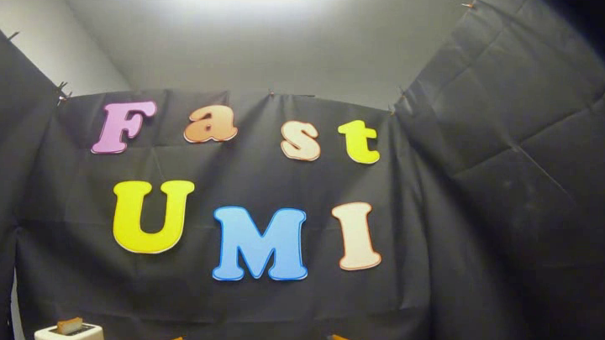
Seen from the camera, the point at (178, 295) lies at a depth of 732 mm.
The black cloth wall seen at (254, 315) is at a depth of 740 mm.
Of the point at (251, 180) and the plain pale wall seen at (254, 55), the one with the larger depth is the plain pale wall seen at (254, 55).
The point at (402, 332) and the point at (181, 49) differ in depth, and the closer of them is the point at (402, 332).
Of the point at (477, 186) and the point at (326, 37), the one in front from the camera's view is the point at (477, 186).
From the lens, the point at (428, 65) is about 1115 mm away.
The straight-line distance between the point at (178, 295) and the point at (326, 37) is 2137 mm.
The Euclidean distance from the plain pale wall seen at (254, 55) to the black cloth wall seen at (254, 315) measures 2125 mm.
